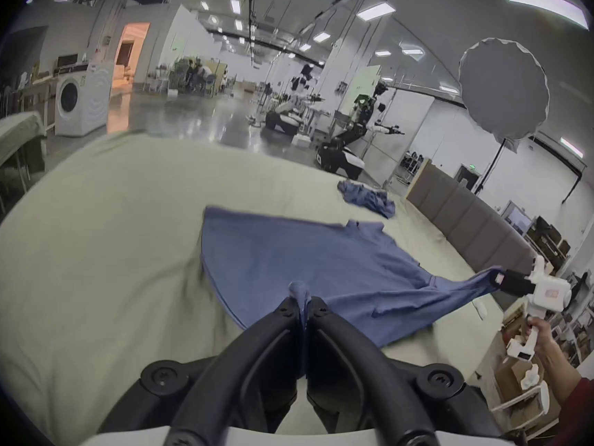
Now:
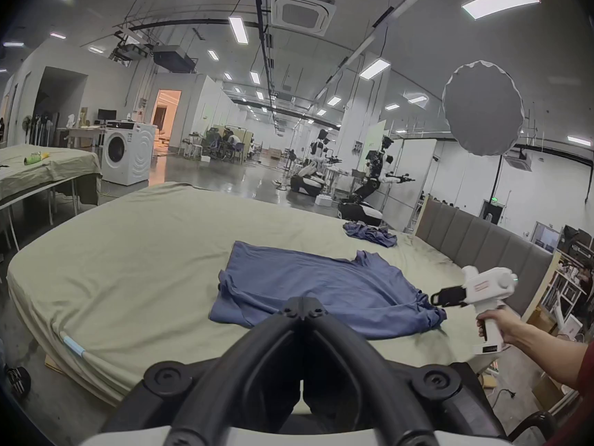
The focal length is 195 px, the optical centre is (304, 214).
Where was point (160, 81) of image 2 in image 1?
[127, 16]
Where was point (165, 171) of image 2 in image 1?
[129, 110]
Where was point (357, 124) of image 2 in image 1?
[344, 64]
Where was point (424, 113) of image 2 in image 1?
[417, 66]
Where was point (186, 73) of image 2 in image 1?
[158, 4]
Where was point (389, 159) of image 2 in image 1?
[381, 107]
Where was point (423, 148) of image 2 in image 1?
[417, 103]
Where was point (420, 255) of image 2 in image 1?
[418, 229]
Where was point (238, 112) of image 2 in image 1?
[213, 43]
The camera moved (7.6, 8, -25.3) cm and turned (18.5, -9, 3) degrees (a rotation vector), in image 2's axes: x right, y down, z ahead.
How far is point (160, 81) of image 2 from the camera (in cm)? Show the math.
Match in image 1: (127, 16)
Lens distortion: too large to triangulate
Depth ≈ 491.1 cm
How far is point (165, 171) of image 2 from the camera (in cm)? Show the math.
Match in image 1: (129, 110)
Lens distortion: too large to triangulate
Depth ≈ 329.4 cm
